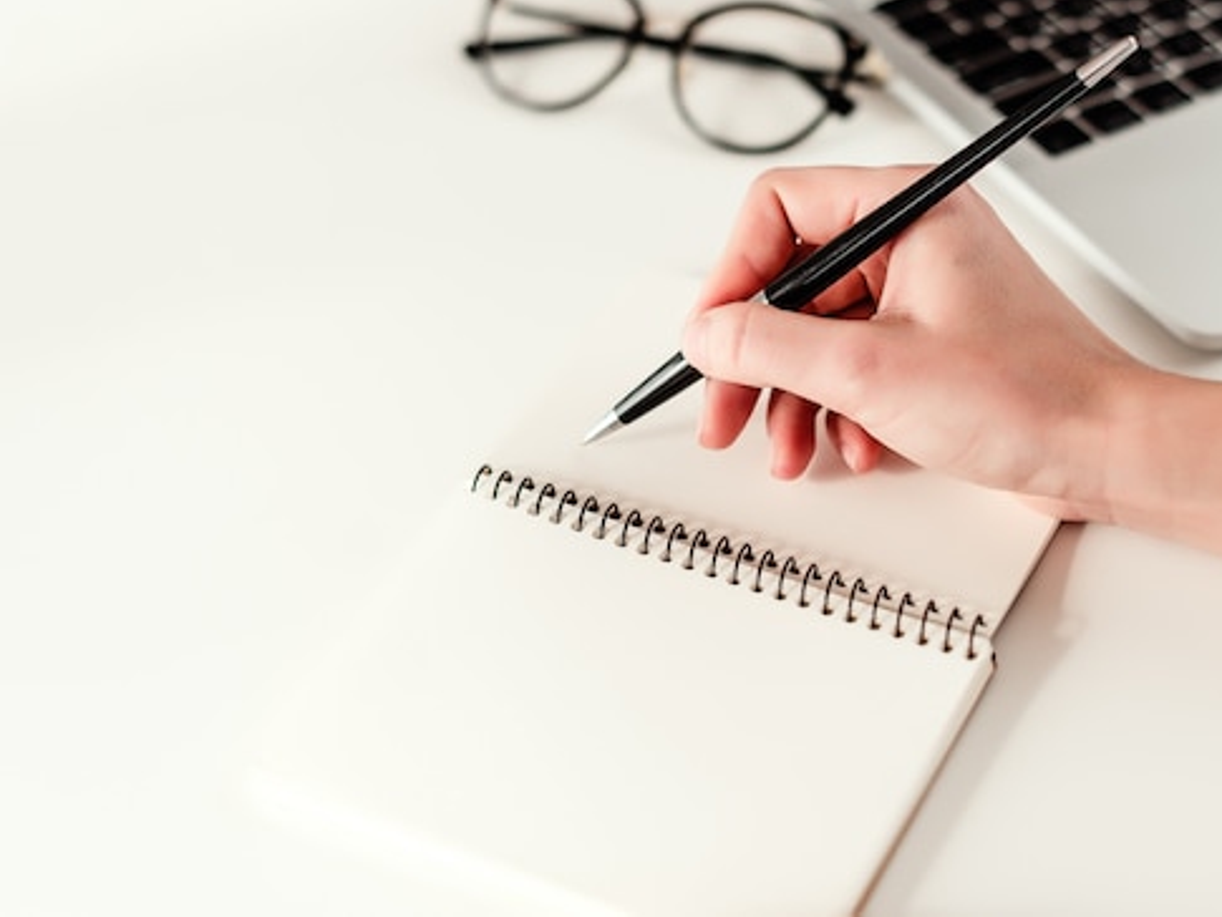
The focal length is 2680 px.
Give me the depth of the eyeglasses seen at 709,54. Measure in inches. Roughly 32.6 in.
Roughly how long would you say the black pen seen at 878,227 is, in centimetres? 17.0 cm.
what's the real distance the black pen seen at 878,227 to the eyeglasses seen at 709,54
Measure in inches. Looks like 7.0 in.
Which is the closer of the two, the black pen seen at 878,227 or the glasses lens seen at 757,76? I'd say the black pen.
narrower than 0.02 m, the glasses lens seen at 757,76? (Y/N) N
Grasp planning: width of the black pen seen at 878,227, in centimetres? I'd say 0.7 cm.
